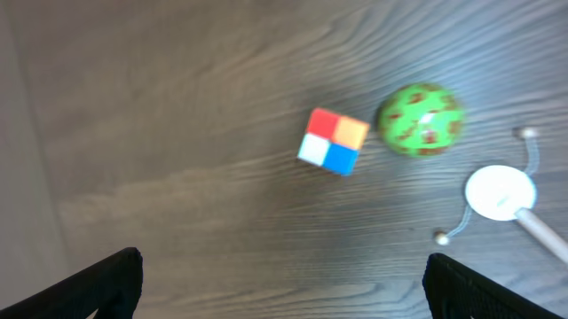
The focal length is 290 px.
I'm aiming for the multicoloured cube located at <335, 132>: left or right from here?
Right, that's it.
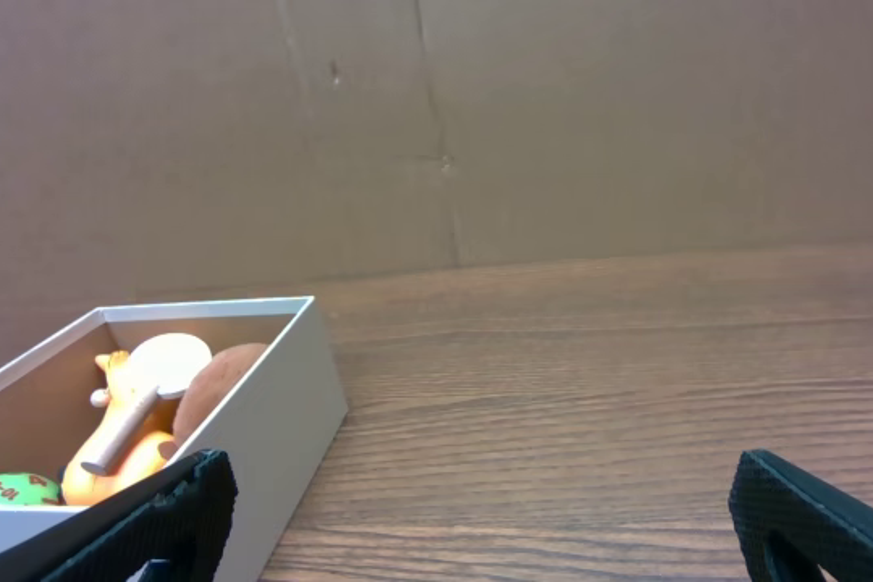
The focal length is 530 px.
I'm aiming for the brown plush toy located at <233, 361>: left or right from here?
Left, that's it.
